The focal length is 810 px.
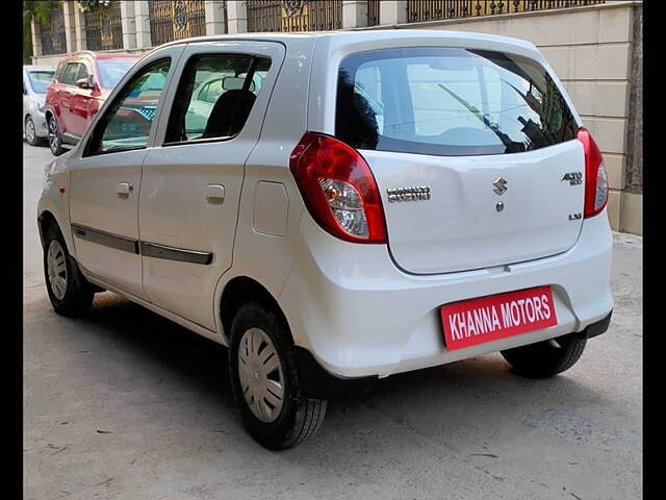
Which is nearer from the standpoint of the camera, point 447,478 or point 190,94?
point 447,478

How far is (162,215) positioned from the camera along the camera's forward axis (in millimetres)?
3992

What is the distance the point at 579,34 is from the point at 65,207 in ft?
19.8

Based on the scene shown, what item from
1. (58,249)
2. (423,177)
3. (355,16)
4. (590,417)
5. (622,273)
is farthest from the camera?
(355,16)

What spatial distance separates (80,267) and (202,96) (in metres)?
1.68

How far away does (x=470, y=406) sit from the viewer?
12.8ft

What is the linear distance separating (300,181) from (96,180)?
6.63 feet

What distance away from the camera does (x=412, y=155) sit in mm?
3154

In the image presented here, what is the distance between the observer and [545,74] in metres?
3.77

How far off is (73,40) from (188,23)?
7.76 meters

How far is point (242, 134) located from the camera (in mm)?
3551

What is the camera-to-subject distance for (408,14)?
12422 millimetres

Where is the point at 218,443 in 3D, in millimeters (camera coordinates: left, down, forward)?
(505, 848, 3562)

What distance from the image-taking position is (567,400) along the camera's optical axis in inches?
156

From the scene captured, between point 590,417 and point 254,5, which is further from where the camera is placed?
point 254,5

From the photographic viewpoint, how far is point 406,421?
3.74m

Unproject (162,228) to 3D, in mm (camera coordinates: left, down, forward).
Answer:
(841, -105, 4004)

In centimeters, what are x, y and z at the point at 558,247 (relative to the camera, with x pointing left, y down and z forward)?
(-98, -1, 354)

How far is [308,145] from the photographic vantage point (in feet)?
10.3

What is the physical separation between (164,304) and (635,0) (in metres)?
6.17

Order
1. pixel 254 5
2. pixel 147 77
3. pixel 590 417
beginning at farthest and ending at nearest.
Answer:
pixel 254 5 > pixel 147 77 > pixel 590 417

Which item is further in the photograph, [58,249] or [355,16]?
[355,16]

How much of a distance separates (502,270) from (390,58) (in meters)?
0.98
